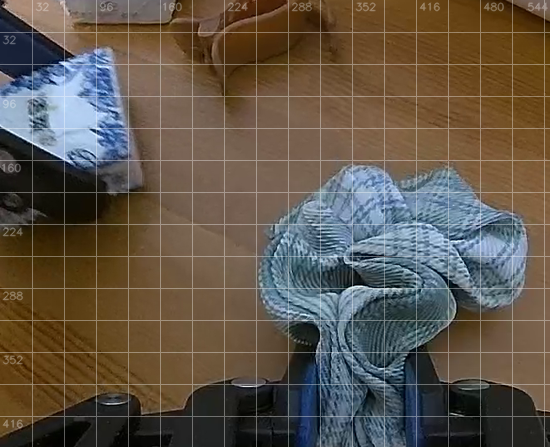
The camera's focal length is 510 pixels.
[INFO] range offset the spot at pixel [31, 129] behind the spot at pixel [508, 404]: 0.073 metres
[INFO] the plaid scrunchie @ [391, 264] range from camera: 0.116 metres
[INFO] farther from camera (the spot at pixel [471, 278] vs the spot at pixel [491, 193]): the spot at pixel [491, 193]
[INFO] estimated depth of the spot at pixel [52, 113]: 0.158 metres
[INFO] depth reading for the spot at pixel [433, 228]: 0.122 metres
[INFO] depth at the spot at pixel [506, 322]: 0.135 metres
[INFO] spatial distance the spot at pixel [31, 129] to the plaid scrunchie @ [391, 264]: 0.123 metres
